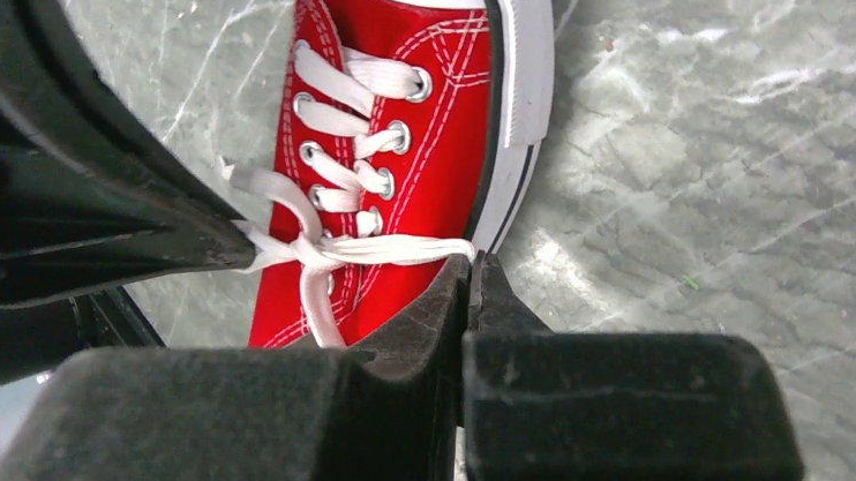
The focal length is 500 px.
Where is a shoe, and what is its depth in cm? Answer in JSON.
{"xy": [417, 104], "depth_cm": 14.3}
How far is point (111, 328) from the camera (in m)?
0.34
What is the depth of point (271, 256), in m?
0.19
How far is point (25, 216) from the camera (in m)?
0.15
